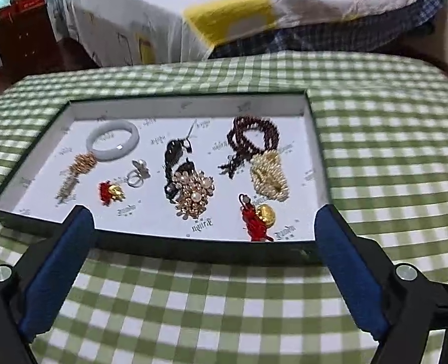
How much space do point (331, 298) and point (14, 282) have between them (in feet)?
0.688

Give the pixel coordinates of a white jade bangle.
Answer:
(112, 140)

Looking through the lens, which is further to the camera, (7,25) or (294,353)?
(7,25)

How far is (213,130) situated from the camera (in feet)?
1.205

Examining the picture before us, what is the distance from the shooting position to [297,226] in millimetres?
264

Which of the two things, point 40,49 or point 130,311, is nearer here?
point 130,311

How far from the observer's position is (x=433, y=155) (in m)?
0.302

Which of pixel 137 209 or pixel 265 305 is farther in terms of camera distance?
pixel 137 209

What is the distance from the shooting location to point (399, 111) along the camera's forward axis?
0.362 m

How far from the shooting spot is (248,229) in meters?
0.265

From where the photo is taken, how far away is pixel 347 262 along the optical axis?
3.75 inches

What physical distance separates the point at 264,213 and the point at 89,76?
1.658 ft

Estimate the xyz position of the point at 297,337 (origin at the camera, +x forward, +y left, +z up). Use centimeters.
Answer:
(19.8, -5.3, -11.3)

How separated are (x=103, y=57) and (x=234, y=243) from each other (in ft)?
4.089

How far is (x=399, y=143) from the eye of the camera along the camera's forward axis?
12.75 inches

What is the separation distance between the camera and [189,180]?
0.312m

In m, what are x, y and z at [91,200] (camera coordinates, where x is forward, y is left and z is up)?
(0.302, 0.136, -0.022)

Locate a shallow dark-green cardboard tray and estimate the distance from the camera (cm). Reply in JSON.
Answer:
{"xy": [315, 124], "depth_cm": 30.4}

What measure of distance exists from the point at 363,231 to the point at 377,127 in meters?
0.159
